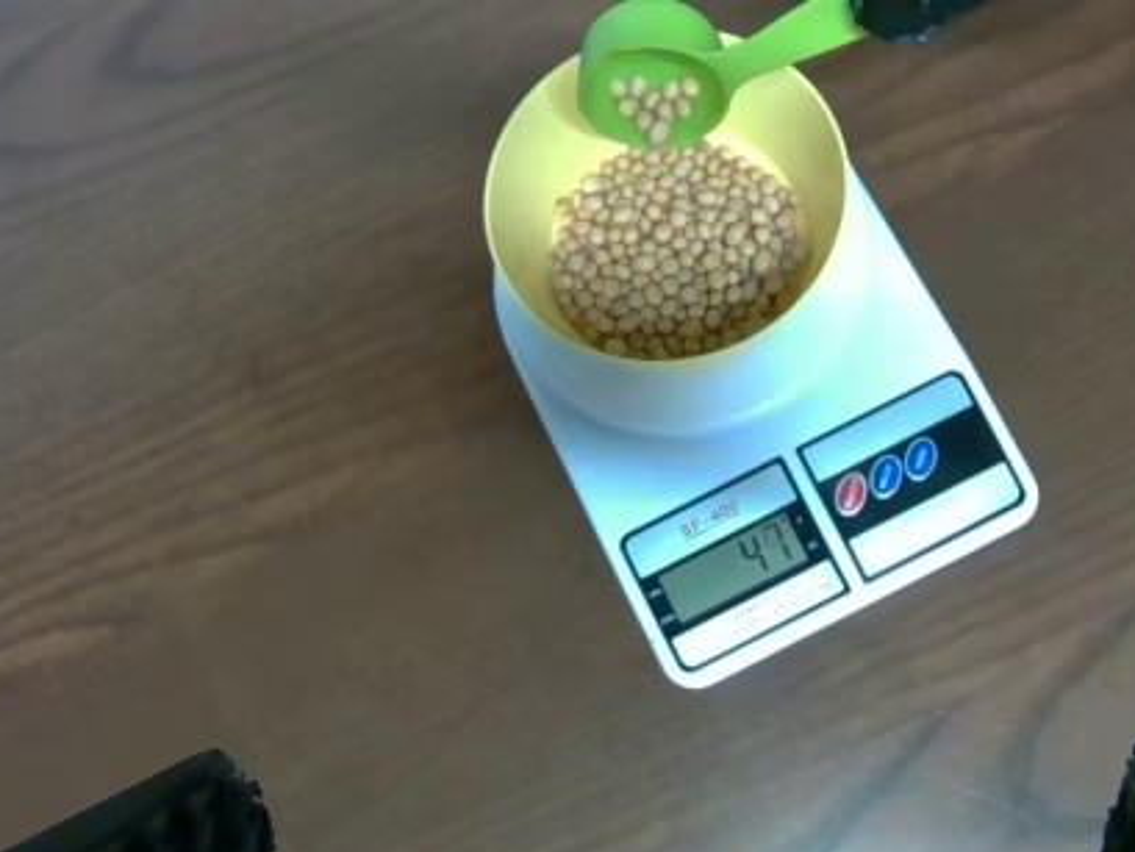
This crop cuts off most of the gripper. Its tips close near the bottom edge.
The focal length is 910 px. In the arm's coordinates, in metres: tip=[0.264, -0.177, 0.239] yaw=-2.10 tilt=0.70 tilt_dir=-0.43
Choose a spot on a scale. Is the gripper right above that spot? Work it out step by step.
Scale: at (775, 517)
Going straight down, the gripper lands at: (739, 747)
Offset right in the picture ≈ 0.013 m
Offset up in the picture ≈ 0.082 m
Picture right, in the arm's axes = (cos(yaw), sin(yaw)) = (cos(-2.10), sin(-2.10)) = (-0.505, -0.863)
Picture up, in the arm's axes = (-sin(yaw), cos(yaw)) = (0.863, -0.505)
Move = offset right × picture right + offset up × picture up = 0.013 × (-0.505, -0.863) + 0.082 × (0.863, -0.505) = (0.064, -0.053) m
Goal = tip + move = (0.264, -0.177) + (0.064, -0.053) = (0.328, -0.230) m
Distance to move = √(0.064² + (-0.053)²) = 0.083 m
Lined up (within 0.02 m)? 0.083 ≥ 0.02, so no
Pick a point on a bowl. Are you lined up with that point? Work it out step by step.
Bowl: at (700, 392)
Going straight down, the gripper lands at: (739, 747)
Offset right in the picture ≈ -0.011 m
Offset up in the picture ≈ 0.118 m
Picture right, in the arm's axes = (cos(yaw), sin(yaw)) = (cos(-2.10), sin(-2.10)) = (-0.505, -0.863)
Picture up, in the arm's axes = (-sin(yaw), cos(yaw)) = (0.863, -0.505)
Move = offset right × picture right + offset up × picture up = -0.011 × (-0.505, -0.863) + 0.118 × (0.863, -0.505) = (0.107, -0.050) m
Goal = tip + move = (0.264, -0.177) + (0.107, -0.050) = (0.371, -0.227) m
Distance to move = √(0.107² + (-0.050)²) = 0.118 m
Lined up (within 0.02 m)? 0.118 ≥ 0.02, so no
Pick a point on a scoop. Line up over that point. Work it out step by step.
Scoop: at (625, 54)
Going straight down, the gripper lands at: (739, 747)
Offset right in the picture ≈ -0.029 m
Offset up in the picture ≈ 0.194 m
Picture right, in the arm's axes = (cos(yaw), sin(yaw)) = (cos(-2.10), sin(-2.10)) = (-0.505, -0.863)
Picture up, in the arm's axes = (-sin(yaw), cos(yaw)) = (0.863, -0.505)
Move = offset right × picture right + offset up × picture up = -0.029 × (-0.505, -0.863) + 0.194 × (0.863, -0.505) = (0.182, -0.073) m
Goal = tip + move = (0.264, -0.177) + (0.182, -0.073) = (0.446, -0.250) m
Distance to move = √(0.182² + (-0.073)²) = 0.196 m
Lined up before moving (within 0.02 m)? 0.196 ≥ 0.02, so no
